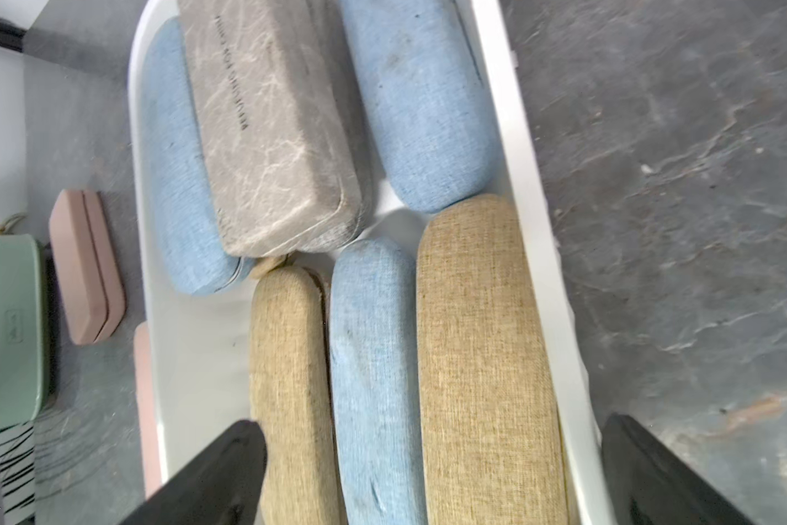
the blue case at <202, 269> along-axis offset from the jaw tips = 4 inches
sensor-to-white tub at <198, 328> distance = 10 inches
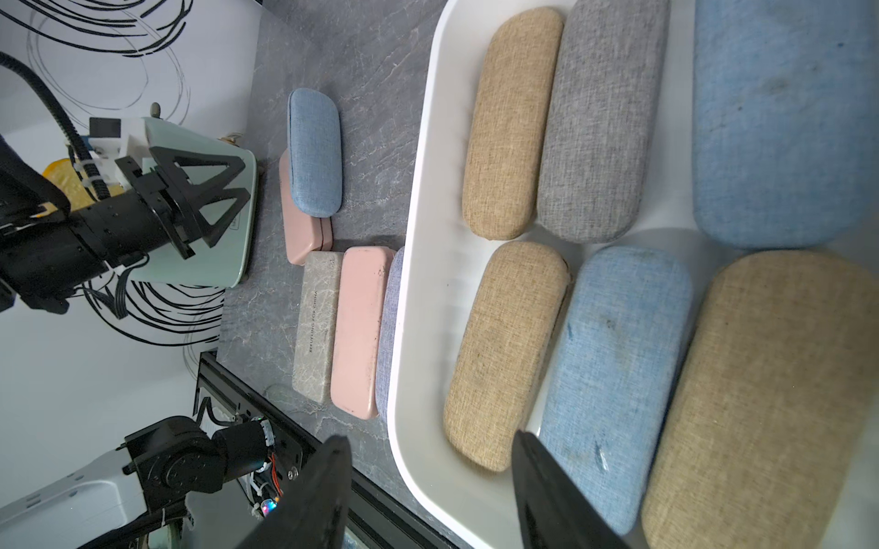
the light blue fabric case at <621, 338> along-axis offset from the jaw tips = 3 inches
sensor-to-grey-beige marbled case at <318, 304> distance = 14 inches
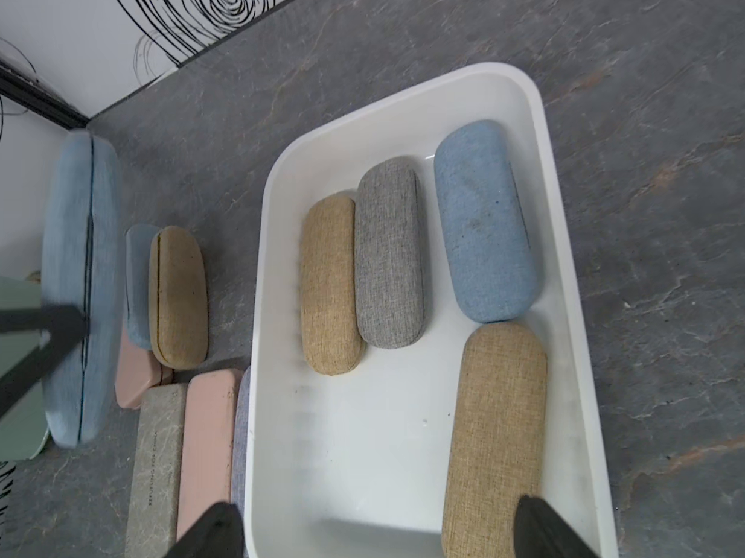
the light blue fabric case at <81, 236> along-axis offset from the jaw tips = 5 inches
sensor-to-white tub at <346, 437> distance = 14 inches
